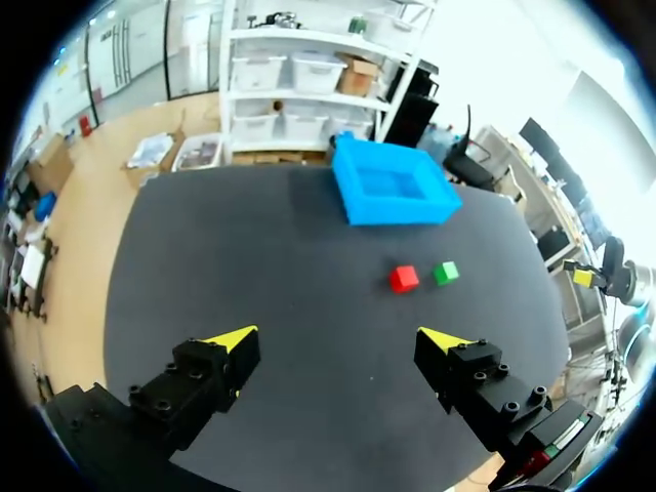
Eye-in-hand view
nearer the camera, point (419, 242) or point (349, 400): Point (349, 400).
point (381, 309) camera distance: 30.1 cm.
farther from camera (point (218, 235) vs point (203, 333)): Point (218, 235).
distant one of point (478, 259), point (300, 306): Point (478, 259).
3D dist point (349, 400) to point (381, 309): 13.8 cm.
